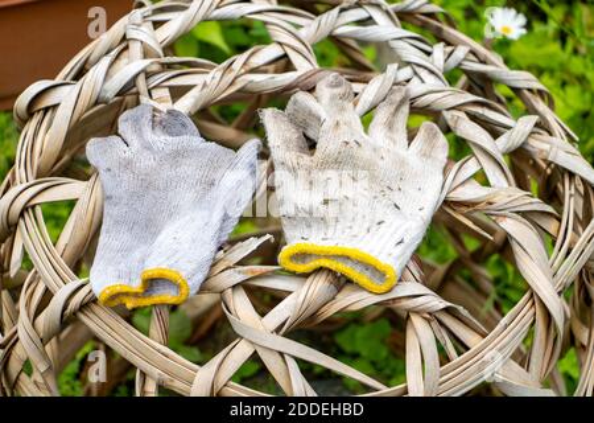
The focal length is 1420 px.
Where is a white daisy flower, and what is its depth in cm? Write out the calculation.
Pixel: (506, 23)
Opposite edges: (485, 13), (526, 32)
Apparent span = sqrt((526 - 485)**2 + (32 - 13)**2) = 45 px
Physical span ~ 5.4 cm
Depth = focal length * physical span / apparent span = 1420 * 5.4 / 45 = 170.4 cm
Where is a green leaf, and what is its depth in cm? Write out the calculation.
Pixel: (211, 35)
Opposite edges: (196, 25), (230, 49)
Apparent span = sqrt((230 - 196)**2 + (49 - 25)**2) = 42 px
Physical span ~ 5.3 cm
Depth = focal length * physical span / apparent span = 1420 * 5.3 / 42 = 179.2 cm
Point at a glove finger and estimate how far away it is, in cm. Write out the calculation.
Pixel: (238, 185)
Opposite edges: (222, 241), (252, 139)
Apparent span = sqrt((252 - 222)**2 + (241 - 139)**2) = 106 px
Physical span ~ 9.7 cm
Depth = focal length * physical span / apparent span = 1420 * 9.7 / 106 = 129.9 cm
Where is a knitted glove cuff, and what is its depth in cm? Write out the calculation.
Pixel: (341, 263)
Opposite edges: (281, 250), (396, 276)
Apparent span = sqrt((396 - 281)**2 + (276 - 250)**2) = 118 px
Physical span ~ 10.2 cm
Depth = focal length * physical span / apparent span = 1420 * 10.2 / 118 = 122.7 cm
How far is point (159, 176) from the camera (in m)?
1.306
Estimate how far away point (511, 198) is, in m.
1.292
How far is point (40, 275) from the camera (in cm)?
126.0
